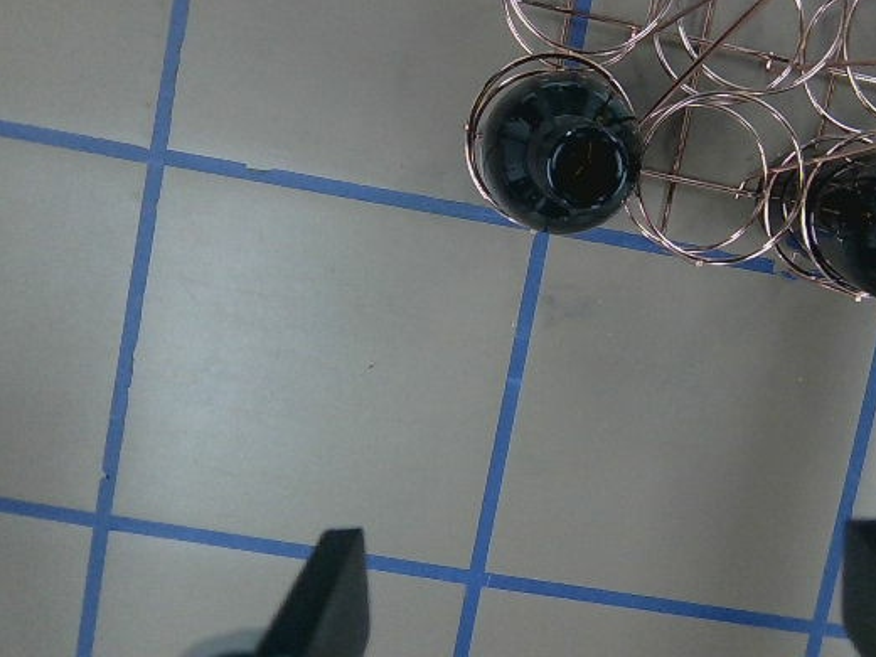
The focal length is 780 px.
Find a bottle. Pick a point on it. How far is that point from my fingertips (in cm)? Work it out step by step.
Where the fingertips would meet: pixel (600, 540), depth ≈ 16.0 cm
Bottle: pixel (561, 147), depth ≈ 24.1 cm
Ahead = object depth - fingertip depth = 24.1 - 16.0 = 8.1 cm
Right of the fingertips ≈ -0.6 cm
Down from the fingertips ≈ -9.1 cm
Distance = √(ahead² + right² + down²) = √(8.1² + (-0.6)² + (-9.1)²) = 12.2 cm
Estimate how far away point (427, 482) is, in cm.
50.7
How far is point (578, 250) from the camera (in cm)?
49.8
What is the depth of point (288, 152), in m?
0.484
